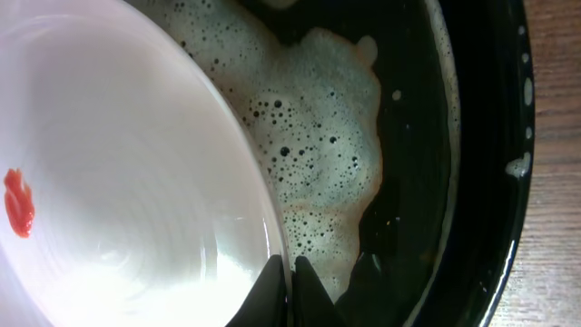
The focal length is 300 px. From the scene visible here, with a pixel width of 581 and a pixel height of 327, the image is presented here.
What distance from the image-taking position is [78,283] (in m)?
0.131

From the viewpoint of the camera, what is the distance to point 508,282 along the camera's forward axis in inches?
4.81

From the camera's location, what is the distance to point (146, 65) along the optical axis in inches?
4.37

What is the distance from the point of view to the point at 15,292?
5.38 inches

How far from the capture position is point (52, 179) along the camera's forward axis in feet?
0.411

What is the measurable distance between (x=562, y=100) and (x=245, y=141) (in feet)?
0.397

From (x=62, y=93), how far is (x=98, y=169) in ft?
0.110

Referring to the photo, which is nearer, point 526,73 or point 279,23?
point 526,73

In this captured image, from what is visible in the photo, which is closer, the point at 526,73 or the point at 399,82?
the point at 526,73

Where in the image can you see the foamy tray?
[491, 182]

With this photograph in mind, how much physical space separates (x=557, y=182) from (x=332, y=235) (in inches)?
3.55

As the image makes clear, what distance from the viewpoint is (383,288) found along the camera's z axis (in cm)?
12.7

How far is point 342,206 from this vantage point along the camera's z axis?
0.124 meters

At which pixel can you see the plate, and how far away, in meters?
(108, 182), 0.122 meters

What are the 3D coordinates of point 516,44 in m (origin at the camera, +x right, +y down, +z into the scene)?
(0.072, -0.037, 0.092)

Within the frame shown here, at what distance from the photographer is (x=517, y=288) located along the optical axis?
4.80 inches

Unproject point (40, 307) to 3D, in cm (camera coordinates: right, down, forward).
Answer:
(-11.6, 6.8, 13.7)

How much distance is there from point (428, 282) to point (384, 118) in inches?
2.80
